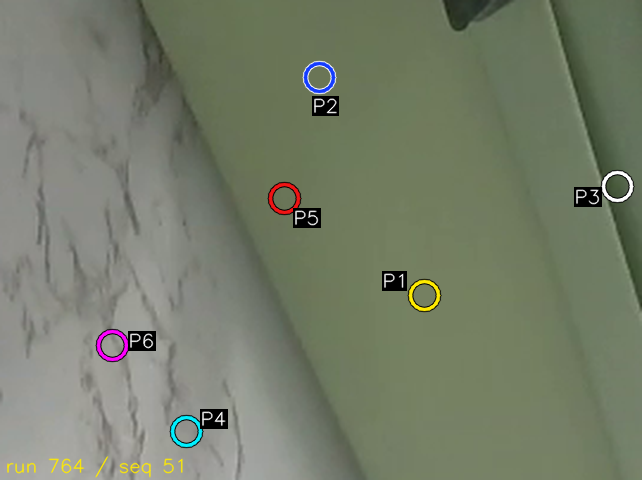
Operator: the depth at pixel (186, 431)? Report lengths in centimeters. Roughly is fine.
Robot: 24 centimetres
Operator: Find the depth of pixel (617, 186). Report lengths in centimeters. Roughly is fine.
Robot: 16 centimetres
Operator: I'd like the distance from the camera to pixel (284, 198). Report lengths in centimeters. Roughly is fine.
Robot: 22 centimetres
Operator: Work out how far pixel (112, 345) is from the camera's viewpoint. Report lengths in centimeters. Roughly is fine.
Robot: 22 centimetres
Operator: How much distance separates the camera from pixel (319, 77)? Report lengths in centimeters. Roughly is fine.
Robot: 19 centimetres
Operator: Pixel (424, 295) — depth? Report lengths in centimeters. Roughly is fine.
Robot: 21 centimetres
